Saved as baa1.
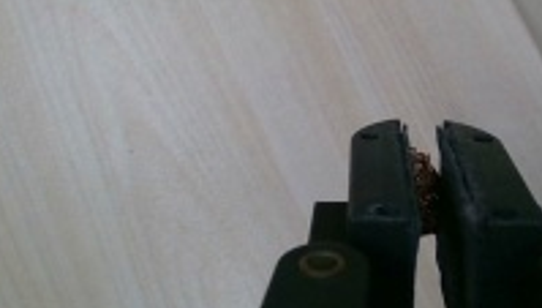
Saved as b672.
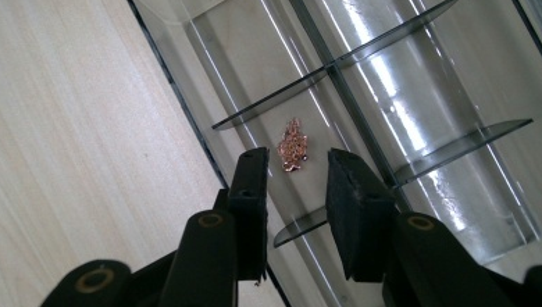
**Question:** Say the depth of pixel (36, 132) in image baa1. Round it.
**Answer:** about 21 cm

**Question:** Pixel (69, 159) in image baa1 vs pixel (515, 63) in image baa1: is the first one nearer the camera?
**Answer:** no

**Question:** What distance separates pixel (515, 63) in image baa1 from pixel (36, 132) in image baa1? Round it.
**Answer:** about 16 cm

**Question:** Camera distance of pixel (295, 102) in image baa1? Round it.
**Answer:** about 19 cm

